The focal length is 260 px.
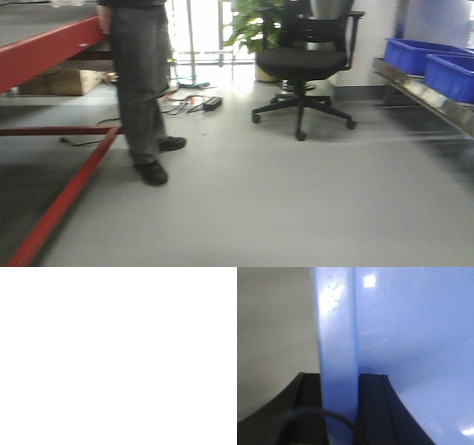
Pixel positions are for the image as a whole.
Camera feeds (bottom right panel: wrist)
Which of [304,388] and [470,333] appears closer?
[304,388]

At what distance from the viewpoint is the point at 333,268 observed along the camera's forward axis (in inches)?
3.01

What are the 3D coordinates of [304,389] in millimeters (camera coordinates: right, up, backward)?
(-19, -12, -96)

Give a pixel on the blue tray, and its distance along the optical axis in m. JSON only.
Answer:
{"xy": [427, 326], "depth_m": 0.138}

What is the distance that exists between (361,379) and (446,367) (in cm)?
6.6

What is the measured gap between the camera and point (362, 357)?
0.134 m

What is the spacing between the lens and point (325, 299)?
3.13 inches

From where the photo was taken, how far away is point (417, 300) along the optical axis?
13.2cm

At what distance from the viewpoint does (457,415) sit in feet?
0.531

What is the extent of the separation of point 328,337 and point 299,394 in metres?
0.024

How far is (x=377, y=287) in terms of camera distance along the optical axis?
12.4 centimetres

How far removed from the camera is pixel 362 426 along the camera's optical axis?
0.079 meters

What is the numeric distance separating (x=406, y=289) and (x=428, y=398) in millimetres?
66

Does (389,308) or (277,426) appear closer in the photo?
(277,426)

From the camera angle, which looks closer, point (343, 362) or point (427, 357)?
point (343, 362)

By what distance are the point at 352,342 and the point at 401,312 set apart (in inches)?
2.19

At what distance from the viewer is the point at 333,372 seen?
0.088 m

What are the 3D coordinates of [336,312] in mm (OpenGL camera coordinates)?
(-6, 14, -81)
